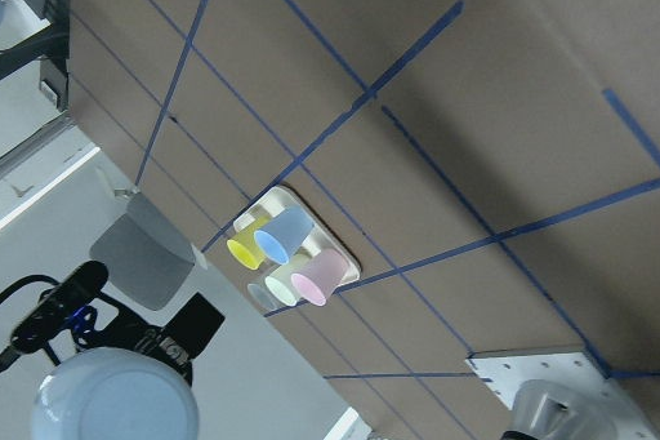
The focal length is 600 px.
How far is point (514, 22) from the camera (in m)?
0.531
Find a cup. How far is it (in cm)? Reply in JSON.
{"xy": [321, 275], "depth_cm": 102.8}
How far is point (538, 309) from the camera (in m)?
0.802
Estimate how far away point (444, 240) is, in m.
0.833
